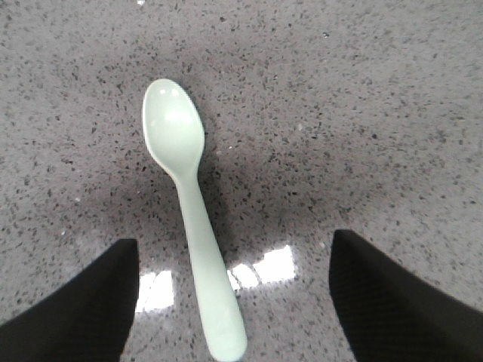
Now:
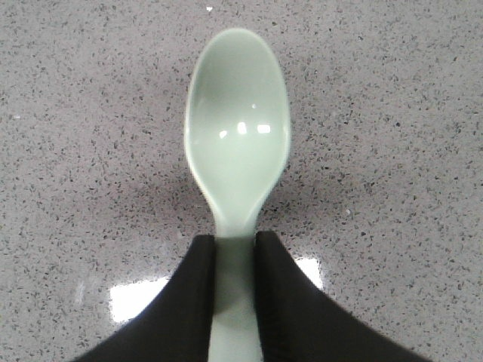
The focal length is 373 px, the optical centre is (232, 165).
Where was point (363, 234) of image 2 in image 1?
hidden
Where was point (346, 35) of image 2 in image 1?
[309, 31]
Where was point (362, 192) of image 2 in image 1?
[337, 220]
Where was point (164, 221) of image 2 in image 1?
hidden
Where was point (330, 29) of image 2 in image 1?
[289, 25]
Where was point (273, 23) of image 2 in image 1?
[221, 19]
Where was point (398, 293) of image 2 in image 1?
hidden
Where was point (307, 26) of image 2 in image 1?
[262, 22]
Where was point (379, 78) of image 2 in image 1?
[349, 81]
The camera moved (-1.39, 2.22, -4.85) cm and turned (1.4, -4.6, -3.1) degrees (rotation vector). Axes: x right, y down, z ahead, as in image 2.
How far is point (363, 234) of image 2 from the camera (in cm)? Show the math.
Match in image 1: hidden, so can't triangulate
Depth by eye ≈ 26.0 cm
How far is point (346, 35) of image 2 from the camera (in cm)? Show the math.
Match in image 1: (309, 31)
Lens distortion: small
Corrected for the turn = (309, 31) rotated by (-1.4, 4.6, 3.1) degrees = (347, 44)
Disparity in y = 44 - 35 = 9 px, too small to triangulate
Depth by eye ≈ 27.5 cm
